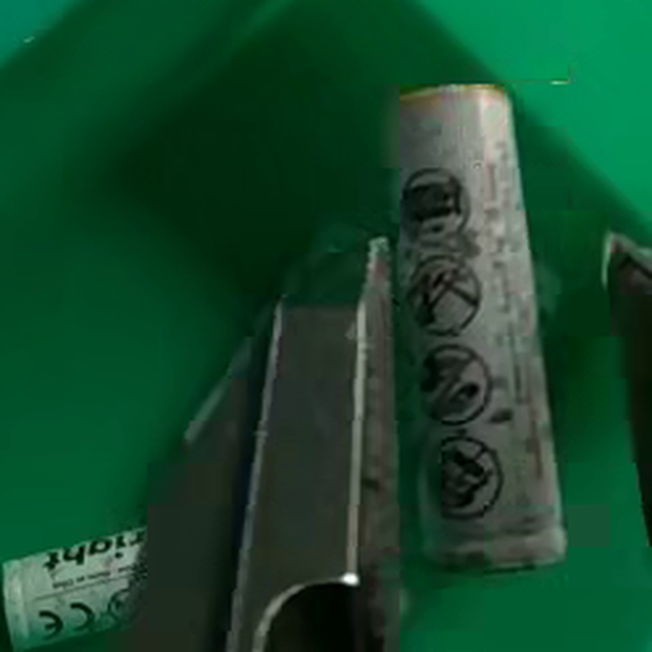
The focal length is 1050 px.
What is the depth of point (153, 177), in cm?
19.0
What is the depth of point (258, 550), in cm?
6.0
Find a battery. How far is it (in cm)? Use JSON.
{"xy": [469, 329], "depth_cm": 12.6}
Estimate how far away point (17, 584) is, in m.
0.16
